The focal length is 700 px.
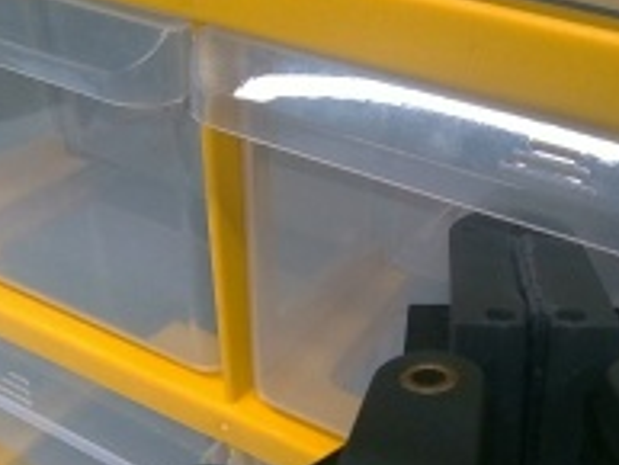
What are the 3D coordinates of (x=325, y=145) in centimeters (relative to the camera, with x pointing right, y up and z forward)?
(0.3, 1.3, 10.9)

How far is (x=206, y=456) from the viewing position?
170 millimetres

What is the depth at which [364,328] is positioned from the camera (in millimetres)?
123

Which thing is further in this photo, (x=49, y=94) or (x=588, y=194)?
(x=49, y=94)

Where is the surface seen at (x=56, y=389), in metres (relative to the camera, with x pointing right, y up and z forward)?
(-0.062, -0.040, 0.191)

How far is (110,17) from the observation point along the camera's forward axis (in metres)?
0.122

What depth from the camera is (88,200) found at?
0.162 metres

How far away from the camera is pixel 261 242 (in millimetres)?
139

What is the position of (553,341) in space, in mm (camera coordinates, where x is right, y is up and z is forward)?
(28, -13, 78)

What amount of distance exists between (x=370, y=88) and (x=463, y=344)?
1.58 inches

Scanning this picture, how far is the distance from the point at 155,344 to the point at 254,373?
0.028 metres

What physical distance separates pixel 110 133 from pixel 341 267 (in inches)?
2.19

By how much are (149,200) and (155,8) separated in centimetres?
4.6

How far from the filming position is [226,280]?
14.4 centimetres

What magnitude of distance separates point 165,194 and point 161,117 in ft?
0.056

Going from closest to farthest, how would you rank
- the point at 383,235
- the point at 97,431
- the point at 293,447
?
1. the point at 383,235
2. the point at 293,447
3. the point at 97,431

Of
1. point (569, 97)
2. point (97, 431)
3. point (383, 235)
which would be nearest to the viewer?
point (569, 97)

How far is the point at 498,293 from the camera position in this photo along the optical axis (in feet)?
0.281

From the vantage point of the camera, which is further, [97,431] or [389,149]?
[97,431]

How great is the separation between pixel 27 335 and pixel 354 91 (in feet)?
0.410

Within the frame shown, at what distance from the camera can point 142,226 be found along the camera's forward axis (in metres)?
0.155

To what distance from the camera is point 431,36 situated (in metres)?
0.091

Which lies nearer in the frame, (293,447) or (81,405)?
(293,447)
